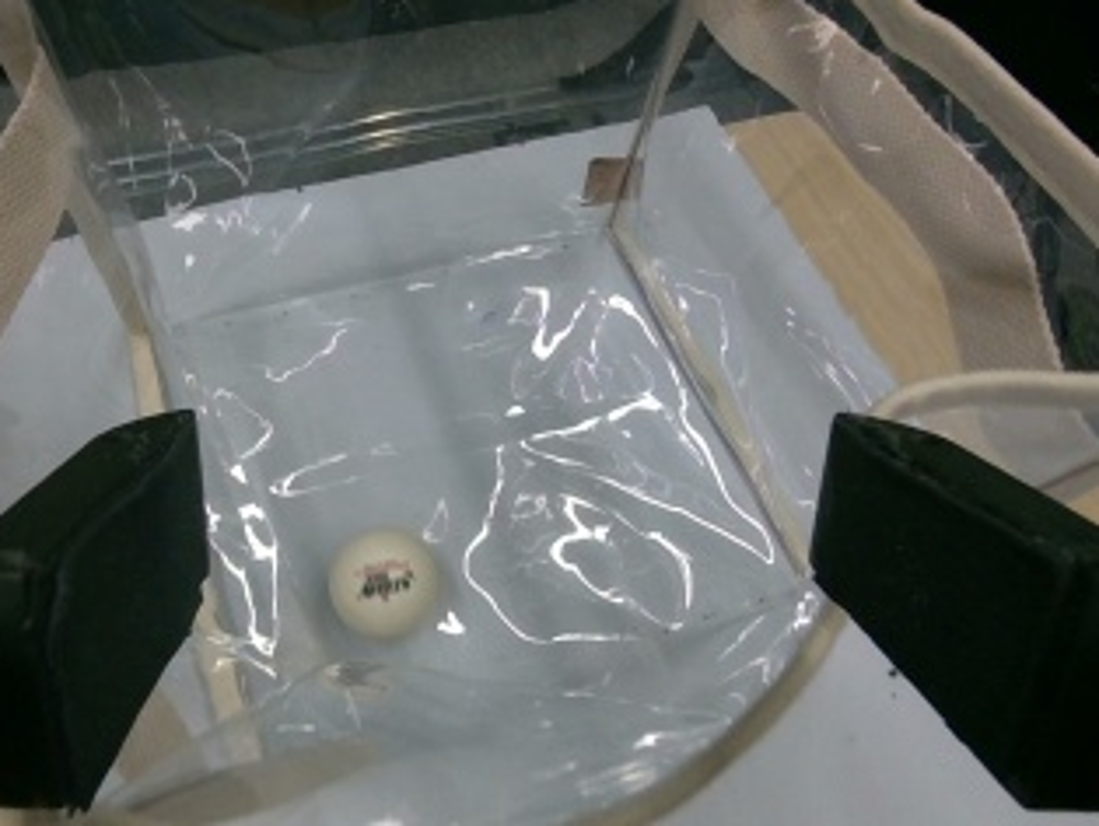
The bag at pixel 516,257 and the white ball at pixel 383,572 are 17.3 cm apart.
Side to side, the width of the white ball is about 4.2 cm.
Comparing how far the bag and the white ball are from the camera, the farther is the bag.
